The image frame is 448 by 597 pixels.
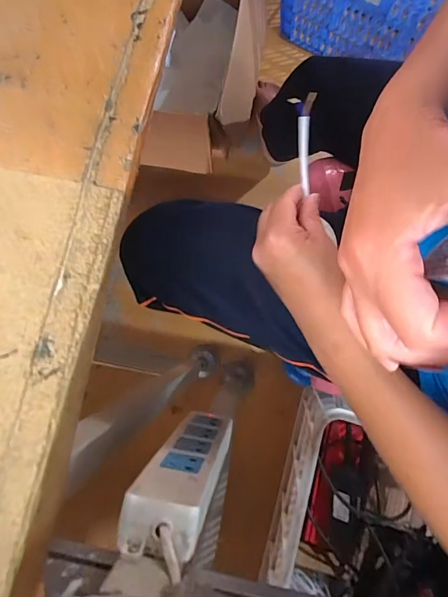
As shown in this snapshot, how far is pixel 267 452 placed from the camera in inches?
38.84

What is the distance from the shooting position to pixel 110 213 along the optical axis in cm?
24.8

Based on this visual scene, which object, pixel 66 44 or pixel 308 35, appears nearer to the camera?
pixel 66 44

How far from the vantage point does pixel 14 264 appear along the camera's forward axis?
25.7 centimetres

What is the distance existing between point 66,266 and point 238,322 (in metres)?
0.204

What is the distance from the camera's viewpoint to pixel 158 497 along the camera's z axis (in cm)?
33.4

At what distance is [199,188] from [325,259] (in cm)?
77.2

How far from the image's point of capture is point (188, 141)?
0.791m

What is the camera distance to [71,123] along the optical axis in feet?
0.812

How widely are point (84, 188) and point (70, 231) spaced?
0.094ft

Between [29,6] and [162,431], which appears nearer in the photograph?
[29,6]

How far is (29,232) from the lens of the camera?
255 mm

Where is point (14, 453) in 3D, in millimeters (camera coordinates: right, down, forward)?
(-110, 74, 252)

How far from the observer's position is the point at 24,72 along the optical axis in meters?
0.252

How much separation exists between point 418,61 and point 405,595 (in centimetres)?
88.3

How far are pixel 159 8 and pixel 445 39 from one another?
0.650 feet

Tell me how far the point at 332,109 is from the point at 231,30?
586mm

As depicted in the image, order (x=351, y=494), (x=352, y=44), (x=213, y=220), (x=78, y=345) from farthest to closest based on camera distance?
(x=352, y=44), (x=351, y=494), (x=213, y=220), (x=78, y=345)

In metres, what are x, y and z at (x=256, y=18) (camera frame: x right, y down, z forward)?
(0.076, -0.696, 0.815)

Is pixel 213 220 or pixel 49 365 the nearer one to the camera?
pixel 49 365

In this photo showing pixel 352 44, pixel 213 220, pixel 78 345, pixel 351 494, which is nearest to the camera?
pixel 78 345

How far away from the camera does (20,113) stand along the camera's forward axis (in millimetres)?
253

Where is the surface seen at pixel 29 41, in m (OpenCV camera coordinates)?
(-0.141, -0.187, 0.257)
